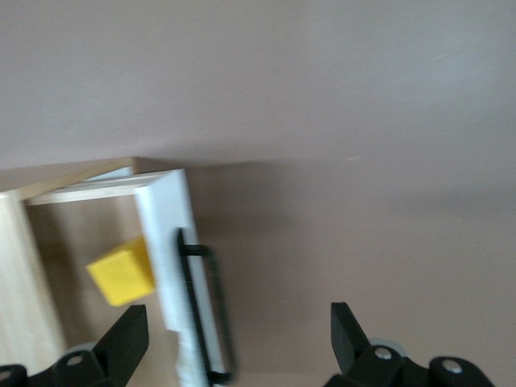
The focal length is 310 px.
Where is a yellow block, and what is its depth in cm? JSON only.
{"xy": [121, 273], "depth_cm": 31.3}
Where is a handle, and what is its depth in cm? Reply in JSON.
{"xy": [187, 250], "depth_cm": 30.8}
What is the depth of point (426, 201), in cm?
41.6
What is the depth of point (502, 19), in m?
0.352
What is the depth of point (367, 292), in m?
0.462
